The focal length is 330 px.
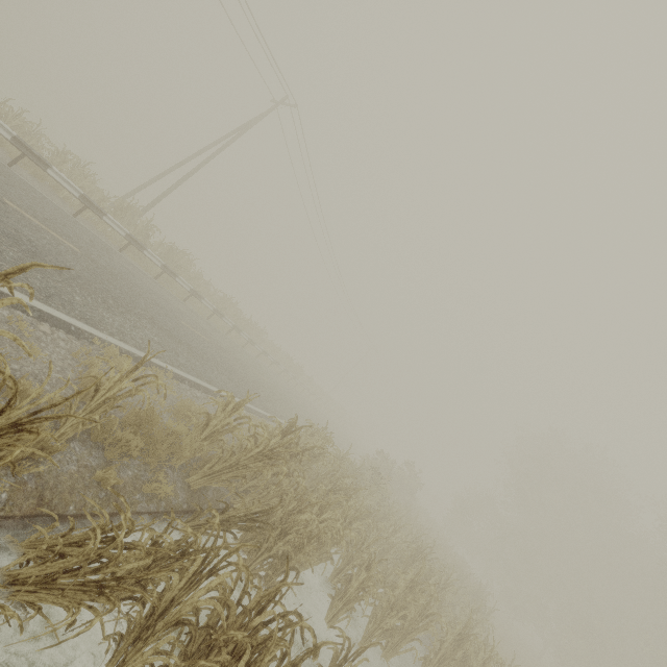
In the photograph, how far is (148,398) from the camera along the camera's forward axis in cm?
410

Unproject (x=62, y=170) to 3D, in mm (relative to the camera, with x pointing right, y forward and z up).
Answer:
(-9896, 12156, 5945)

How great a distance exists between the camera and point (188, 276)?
62.1 feet

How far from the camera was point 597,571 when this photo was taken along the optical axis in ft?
90.1

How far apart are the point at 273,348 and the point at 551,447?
29308mm

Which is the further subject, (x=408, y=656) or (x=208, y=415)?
(x=408, y=656)

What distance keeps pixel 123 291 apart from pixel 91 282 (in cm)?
150

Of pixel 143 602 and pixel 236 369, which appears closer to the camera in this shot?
pixel 143 602

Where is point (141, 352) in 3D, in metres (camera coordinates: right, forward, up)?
(-4.30, 7.46, -0.43)

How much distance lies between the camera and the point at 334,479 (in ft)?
28.3

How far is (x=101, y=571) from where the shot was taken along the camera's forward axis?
2.75 metres

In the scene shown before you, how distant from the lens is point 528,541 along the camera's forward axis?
92.6ft

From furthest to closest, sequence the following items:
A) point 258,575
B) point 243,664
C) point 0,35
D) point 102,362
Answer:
point 0,35
point 102,362
point 258,575
point 243,664

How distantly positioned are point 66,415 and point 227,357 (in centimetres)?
1249

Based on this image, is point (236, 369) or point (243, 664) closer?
point (243, 664)

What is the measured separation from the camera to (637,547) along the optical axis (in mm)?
25094

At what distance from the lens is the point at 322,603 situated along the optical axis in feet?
23.2

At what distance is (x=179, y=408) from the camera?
271 inches

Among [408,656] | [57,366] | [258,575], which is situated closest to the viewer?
[57,366]
